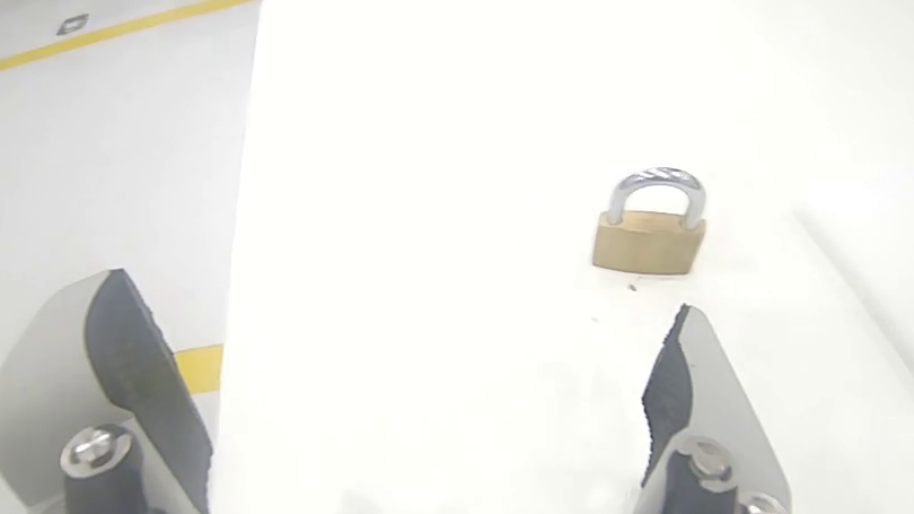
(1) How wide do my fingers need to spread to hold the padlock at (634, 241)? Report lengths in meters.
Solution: Close to 0.04 meters.
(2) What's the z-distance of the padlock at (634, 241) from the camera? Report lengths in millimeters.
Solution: Roughly 241 millimeters.
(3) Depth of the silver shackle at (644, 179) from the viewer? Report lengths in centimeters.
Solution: It's about 21 centimeters away.
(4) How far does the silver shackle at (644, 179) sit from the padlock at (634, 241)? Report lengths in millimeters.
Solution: Close to 38 millimeters.
